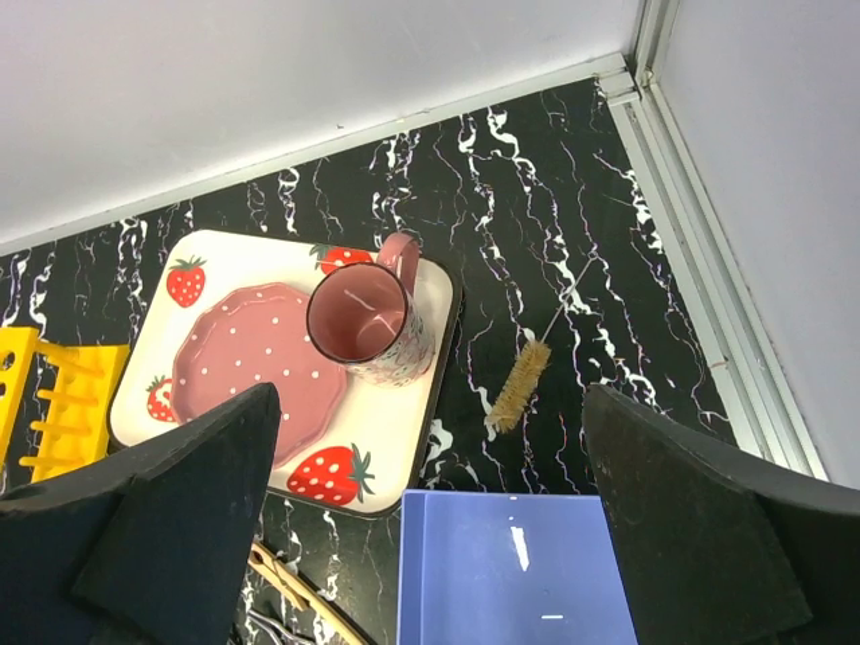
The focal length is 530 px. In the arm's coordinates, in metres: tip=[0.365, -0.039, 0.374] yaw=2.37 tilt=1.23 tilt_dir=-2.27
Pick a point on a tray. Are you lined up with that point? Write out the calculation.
Tray: pixel (380, 423)
Spot straight below the gripper: (513, 480)
Offset right in the image ≈ -0.126 m
Offset up in the image ≈ 0.055 m
Image right, in the arm's axes = (cos(yaw), sin(yaw)) = (cos(2.37), sin(2.37)) = (-0.717, 0.697)
Image up, in the arm's axes = (-sin(yaw), cos(yaw)) = (-0.697, -0.717)
Move = offset right × image right + offset up × image up = -0.126 × (-0.717, 0.697) + 0.055 × (-0.697, -0.717) = (0.052, -0.127) m
Goal = tip + move = (0.365, -0.039) + (0.052, -0.127) = (0.417, -0.166) m
Length of the move = √(0.052² + (-0.127)²) = 0.137 m
Lined up (within 0.02 m)? 0.137 ≥ 0.02, so no
